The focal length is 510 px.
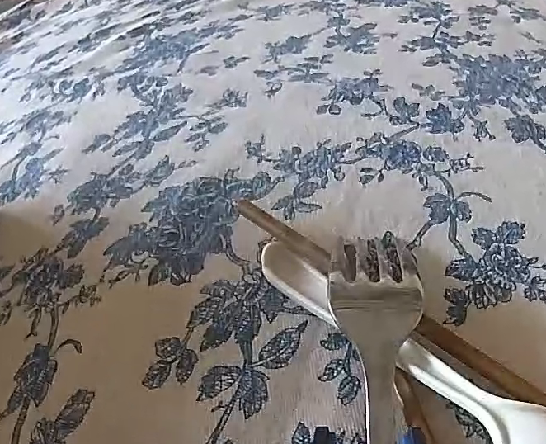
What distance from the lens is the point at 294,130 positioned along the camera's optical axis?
0.24 metres

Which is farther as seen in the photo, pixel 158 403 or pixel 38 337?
pixel 38 337

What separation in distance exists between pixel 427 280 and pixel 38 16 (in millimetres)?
592

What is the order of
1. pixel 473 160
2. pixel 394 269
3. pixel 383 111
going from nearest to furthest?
pixel 394 269, pixel 473 160, pixel 383 111

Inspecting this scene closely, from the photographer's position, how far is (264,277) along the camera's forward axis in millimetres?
171

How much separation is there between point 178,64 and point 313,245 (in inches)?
7.88

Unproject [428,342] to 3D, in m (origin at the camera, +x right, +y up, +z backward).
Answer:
(0.045, -0.034, -0.140)

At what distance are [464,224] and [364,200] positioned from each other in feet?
0.13

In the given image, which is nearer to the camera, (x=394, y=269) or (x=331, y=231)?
(x=394, y=269)

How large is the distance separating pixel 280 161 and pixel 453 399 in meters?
0.13

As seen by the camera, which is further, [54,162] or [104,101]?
[104,101]

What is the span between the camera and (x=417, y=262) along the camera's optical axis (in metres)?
0.17

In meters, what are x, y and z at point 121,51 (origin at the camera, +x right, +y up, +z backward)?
(-0.120, 0.135, -0.370)

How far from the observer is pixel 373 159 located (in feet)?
0.70

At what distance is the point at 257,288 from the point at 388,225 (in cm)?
5.4

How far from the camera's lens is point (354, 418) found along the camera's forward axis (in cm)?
12.8

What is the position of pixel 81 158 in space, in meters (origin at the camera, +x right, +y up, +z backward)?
(-0.100, 0.036, -0.252)

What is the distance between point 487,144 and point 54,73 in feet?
1.04

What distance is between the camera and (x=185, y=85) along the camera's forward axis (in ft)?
0.96

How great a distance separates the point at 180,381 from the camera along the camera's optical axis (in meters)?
0.14

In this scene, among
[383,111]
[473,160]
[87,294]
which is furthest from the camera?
[383,111]

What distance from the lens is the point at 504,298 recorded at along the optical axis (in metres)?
0.15

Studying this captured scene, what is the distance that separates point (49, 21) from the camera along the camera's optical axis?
0.51 metres
